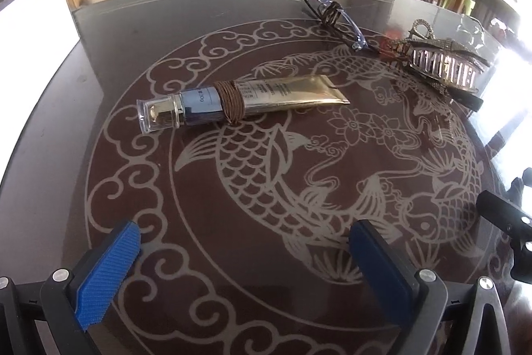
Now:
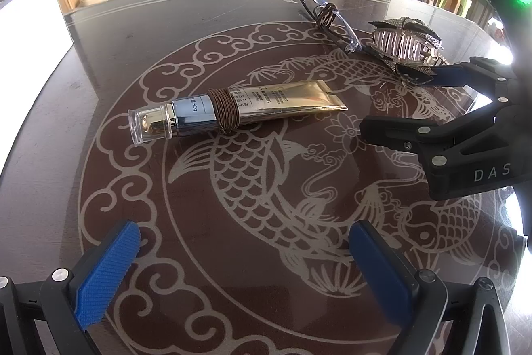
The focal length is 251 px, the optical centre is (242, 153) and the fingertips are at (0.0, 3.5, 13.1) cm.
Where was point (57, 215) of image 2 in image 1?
[63, 202]
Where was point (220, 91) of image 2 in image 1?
[226, 84]
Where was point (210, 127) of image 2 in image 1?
[216, 117]
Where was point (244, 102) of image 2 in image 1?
[249, 94]
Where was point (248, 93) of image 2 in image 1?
[253, 85]
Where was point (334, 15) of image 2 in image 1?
[339, 13]
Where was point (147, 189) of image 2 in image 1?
[153, 177]
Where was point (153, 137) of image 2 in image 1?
[161, 126]
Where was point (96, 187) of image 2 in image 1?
[103, 175]
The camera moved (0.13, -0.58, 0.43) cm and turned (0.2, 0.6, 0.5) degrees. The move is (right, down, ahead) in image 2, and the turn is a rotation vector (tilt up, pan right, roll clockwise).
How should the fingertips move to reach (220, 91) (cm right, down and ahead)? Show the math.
Match in image 1: (226, 84)
Lens distortion: small
With the camera's turn undone = (226, 84) rotated by (-0.2, -0.6, -0.5) degrees = (223, 85)
Parallax in y = 85 - 91 = -6 px, too small to triangulate
Estimated depth ≈ 15.2 cm
Right of the camera = (x - centre x) × depth / focal length = (220 - 242) × 15.2 / 251 = -1.3 cm
Down from the camera = (y - centre y) × depth / focal length = (91 - 153) × 15.2 / 251 = -3.8 cm
From the fingertips = (right, down, depth) - fingertips = (-1.3, -3.8, 15.2) - (0.0, 3.5, 13.1) = (-1.3, -7.3, 2.1) cm
Would the fingertips close on that exact spot? no
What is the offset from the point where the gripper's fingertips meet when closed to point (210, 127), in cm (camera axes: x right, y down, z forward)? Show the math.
Match in image 1: (216, 117)
Lens distortion: small
With the camera's turn undone = (216, 117) rotated by (-0.2, -0.6, -0.5) degrees = (213, 118)
Parallax in y = 118 - 127 = -9 px, too small to triangulate
Estimated depth ≈ 14.8 cm
Right of the camera = (x - centre x) × depth / focal length = (210 - 242) × 14.8 / 251 = -1.9 cm
Down from the camera = (y - centre y) × depth / focal length = (127 - 153) × 14.8 / 251 = -1.5 cm
From the fingertips = (right, down, depth) - fingertips = (-1.9, -1.5, 14.8) - (0.0, 3.5, 13.1) = (-1.9, -5.0, 1.7) cm
Would the fingertips close on that exact spot? no
